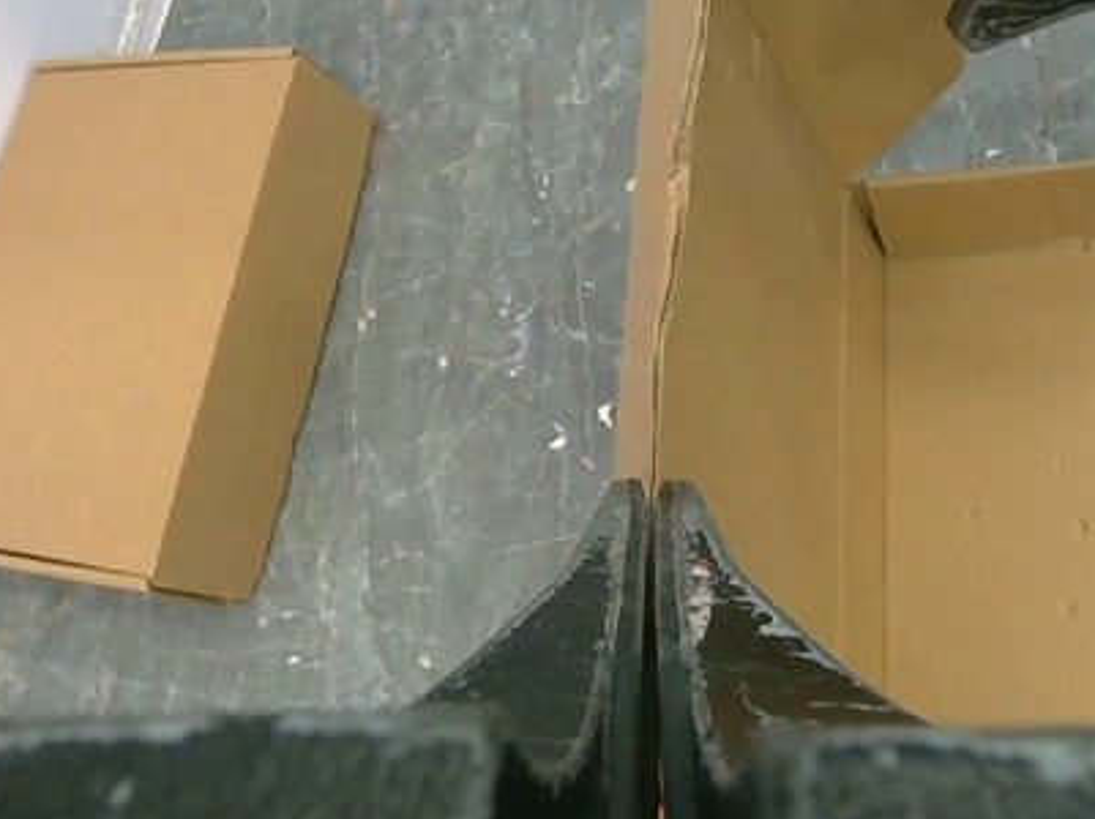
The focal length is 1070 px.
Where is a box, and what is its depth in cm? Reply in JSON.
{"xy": [105, 419], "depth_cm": 48.1}
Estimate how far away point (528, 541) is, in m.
0.463
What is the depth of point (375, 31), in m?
0.585
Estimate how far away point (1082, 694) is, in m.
0.366
